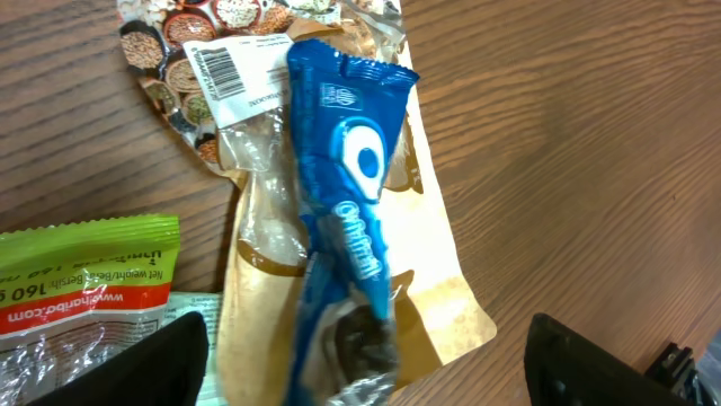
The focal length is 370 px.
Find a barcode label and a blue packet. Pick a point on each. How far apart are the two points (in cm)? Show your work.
Barcode label: at (216, 58), depth ≈ 15.9 cm
Blue packet: at (352, 89), depth ≈ 15.2 cm
Gap across the image ≈ 6.2 cm
Depth gap = 15.9 - 15.2 = 0.7 cm
Straight-line distance = √(gap across the image² + depth gap²) = √(6.2² + 0.7²) = 6.2 cm
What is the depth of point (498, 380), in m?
0.296
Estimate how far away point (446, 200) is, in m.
0.260
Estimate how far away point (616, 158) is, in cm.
35.8
